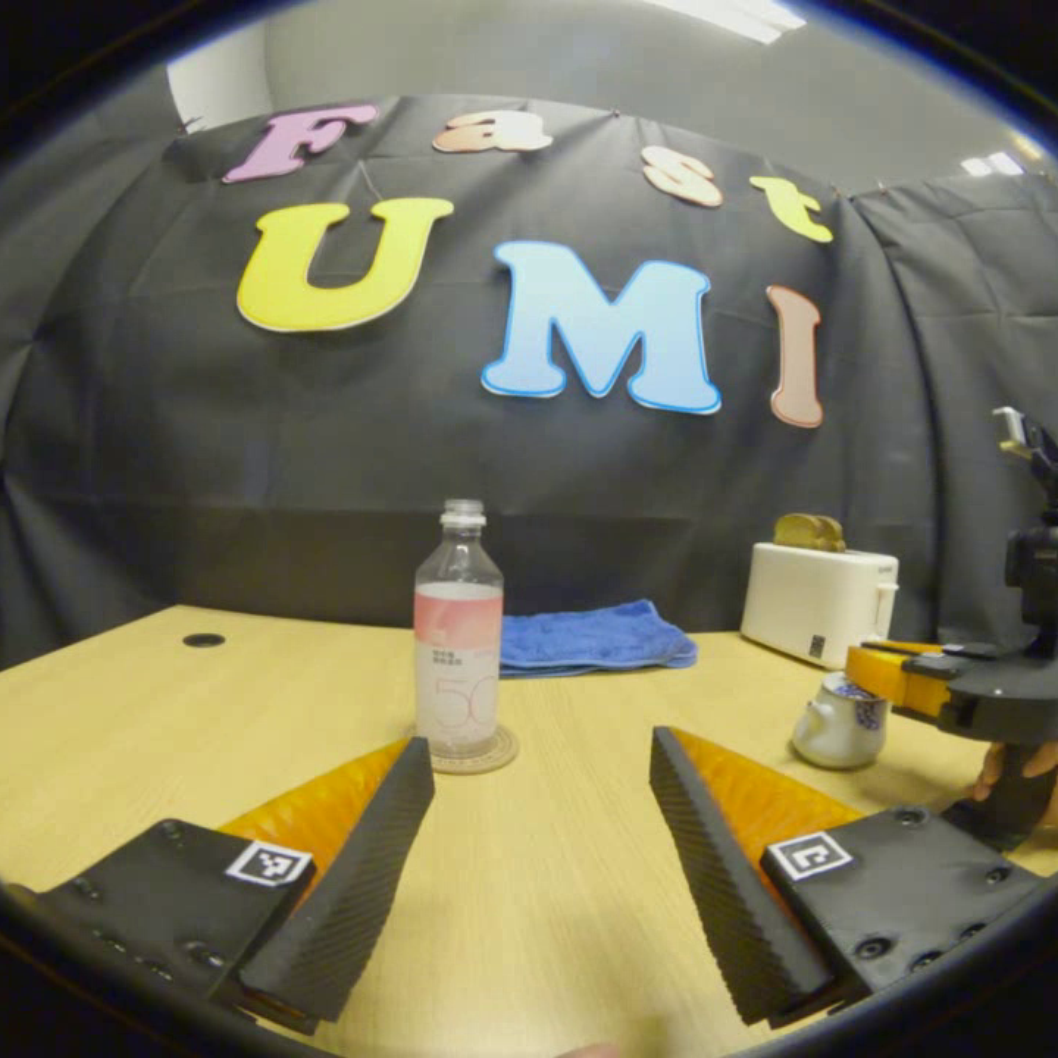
In reality, the bottle at 457,578 is 59 millimeters wide.
From the camera's viewpoint, the farther of the round coaster at 457,766 and the blue cloth at 556,644 is the blue cloth.
